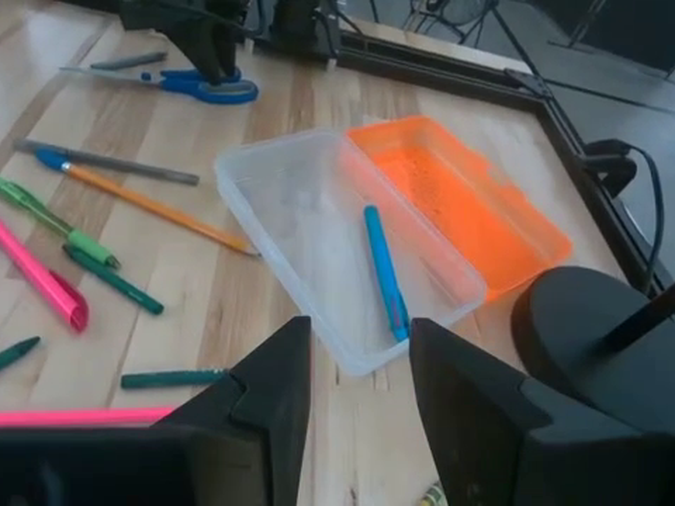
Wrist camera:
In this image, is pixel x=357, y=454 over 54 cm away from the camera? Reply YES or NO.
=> NO
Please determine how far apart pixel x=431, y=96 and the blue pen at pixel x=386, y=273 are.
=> 36.0 cm
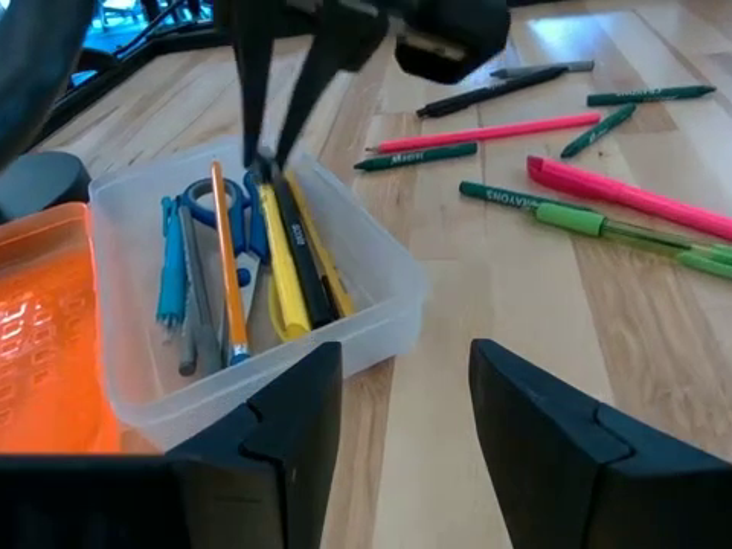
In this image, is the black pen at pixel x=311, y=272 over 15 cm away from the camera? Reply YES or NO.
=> YES
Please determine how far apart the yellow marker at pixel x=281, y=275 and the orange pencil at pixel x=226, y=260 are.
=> 3.3 cm
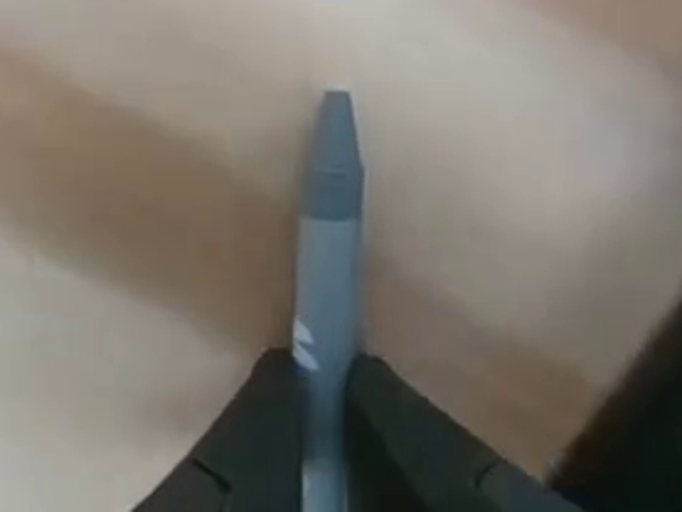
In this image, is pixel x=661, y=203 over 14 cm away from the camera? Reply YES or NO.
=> NO
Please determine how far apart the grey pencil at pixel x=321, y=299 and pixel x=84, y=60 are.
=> 4.0 cm
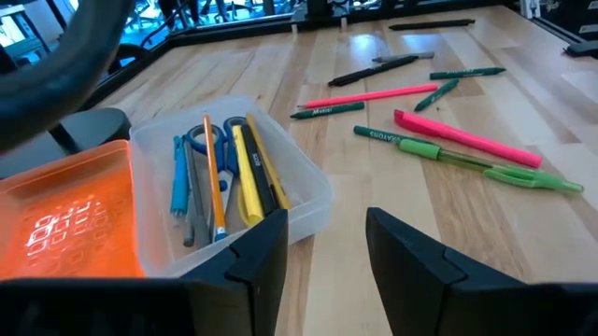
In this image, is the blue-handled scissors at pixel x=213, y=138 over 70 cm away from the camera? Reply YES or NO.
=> NO
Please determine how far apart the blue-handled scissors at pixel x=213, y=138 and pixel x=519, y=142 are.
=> 29.4 cm
